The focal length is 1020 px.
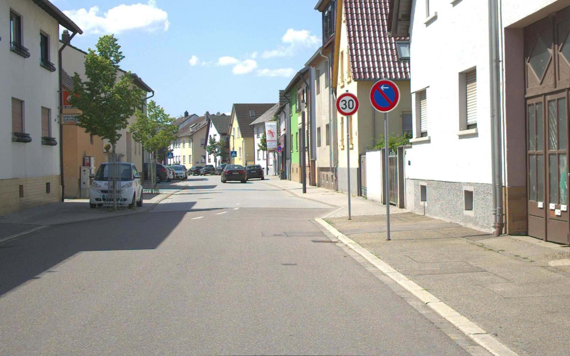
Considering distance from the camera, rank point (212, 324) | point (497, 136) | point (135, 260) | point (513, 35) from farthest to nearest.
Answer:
point (497, 136)
point (513, 35)
point (135, 260)
point (212, 324)

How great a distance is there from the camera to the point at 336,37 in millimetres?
55454

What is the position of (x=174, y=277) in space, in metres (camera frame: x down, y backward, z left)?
(1.37, -13.51, 1.44)

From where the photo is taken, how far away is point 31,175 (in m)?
32.6

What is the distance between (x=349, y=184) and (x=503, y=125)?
3011 cm

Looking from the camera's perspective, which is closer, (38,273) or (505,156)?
(38,273)

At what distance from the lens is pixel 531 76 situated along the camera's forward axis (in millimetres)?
17763

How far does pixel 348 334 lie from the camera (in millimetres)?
9100

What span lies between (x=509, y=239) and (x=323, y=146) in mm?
46245

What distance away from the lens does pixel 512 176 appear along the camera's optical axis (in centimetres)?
1791

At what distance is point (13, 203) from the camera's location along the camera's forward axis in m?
29.8

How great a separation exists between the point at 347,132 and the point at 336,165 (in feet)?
11.7

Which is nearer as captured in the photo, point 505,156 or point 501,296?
point 501,296

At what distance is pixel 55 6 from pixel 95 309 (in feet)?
84.0

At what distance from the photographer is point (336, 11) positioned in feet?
176

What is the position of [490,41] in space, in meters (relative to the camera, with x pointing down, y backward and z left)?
(-2.52, -19.39, -3.96)

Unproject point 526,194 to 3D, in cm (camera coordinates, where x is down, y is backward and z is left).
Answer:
(34, -1773, -424)

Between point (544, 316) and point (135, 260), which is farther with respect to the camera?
point (135, 260)

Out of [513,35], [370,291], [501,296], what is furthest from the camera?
[513,35]

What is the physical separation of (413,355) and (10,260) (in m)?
10.3

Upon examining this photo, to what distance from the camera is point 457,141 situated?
22.5 meters

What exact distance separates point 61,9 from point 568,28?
2311 centimetres

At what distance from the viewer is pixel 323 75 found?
63749mm
